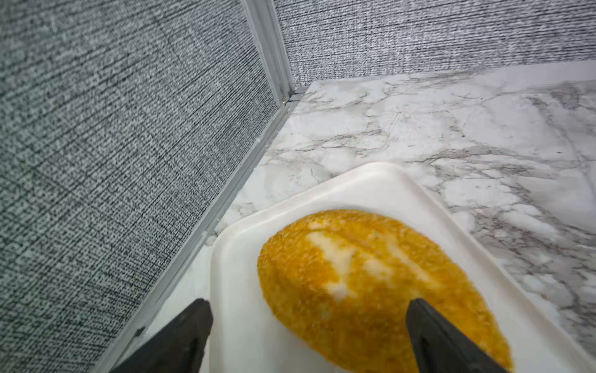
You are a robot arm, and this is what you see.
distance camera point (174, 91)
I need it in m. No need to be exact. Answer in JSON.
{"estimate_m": 0.28}

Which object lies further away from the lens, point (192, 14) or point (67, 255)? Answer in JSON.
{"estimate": "point (192, 14)"}

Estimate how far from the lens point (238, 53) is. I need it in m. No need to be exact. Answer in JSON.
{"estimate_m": 0.37}

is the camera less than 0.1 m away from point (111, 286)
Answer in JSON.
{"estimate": false}

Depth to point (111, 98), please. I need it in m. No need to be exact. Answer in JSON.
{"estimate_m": 0.22}

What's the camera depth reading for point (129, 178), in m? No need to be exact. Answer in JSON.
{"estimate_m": 0.24}

